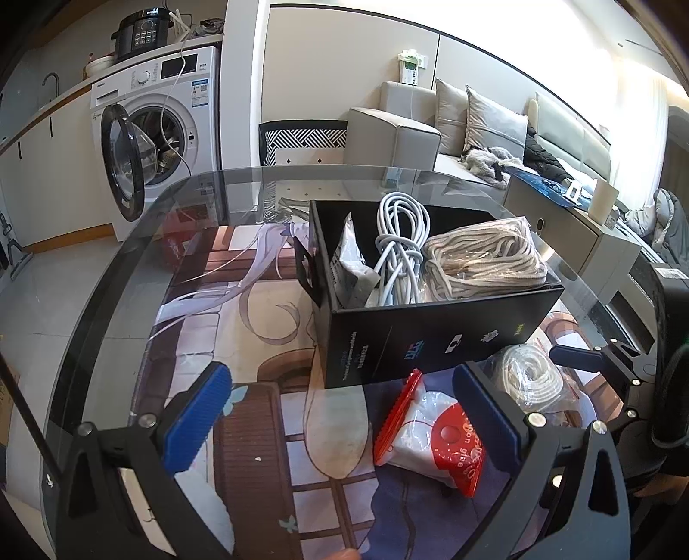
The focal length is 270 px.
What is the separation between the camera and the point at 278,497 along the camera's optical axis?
10.7 centimetres

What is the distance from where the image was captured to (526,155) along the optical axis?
1.24 meters

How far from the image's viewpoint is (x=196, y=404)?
0.07 metres

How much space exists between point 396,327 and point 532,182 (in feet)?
2.92

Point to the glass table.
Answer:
[128, 267]

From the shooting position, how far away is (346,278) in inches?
6.46

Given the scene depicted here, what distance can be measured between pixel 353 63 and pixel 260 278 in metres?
1.58

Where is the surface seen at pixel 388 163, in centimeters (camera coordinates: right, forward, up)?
(17.2, 91.0, 46.1)

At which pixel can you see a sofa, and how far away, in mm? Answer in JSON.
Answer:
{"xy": [455, 166], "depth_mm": 1094}

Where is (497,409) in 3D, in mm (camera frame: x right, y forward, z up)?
(52, 71, -41)

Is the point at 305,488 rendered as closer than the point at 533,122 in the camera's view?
Yes

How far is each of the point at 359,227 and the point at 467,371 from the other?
0.504 ft

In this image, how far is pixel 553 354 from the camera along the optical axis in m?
0.18

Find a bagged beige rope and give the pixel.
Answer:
[486, 254]

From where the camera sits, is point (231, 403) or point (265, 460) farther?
point (231, 403)

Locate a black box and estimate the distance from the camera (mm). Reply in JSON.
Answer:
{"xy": [430, 328], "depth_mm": 136}

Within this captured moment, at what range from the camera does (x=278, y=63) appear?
3.499 feet

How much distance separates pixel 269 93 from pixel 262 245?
4.744 ft

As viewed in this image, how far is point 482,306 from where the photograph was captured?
0.441 ft

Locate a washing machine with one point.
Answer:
(159, 129)

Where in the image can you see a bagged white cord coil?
(533, 379)

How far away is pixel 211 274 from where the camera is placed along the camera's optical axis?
23.7cm

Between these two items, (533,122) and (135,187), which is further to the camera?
(533,122)
